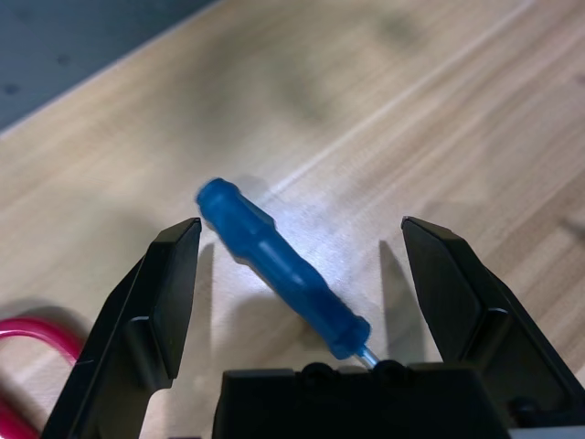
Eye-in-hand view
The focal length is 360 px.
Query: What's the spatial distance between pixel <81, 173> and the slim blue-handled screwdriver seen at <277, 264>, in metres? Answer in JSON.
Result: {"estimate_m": 0.100}
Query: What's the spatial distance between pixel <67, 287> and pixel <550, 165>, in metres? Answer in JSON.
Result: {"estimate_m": 0.231}
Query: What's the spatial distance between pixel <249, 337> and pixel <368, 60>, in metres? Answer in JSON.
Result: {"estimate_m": 0.150}
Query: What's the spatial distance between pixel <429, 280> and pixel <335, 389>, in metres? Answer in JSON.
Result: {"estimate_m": 0.062}
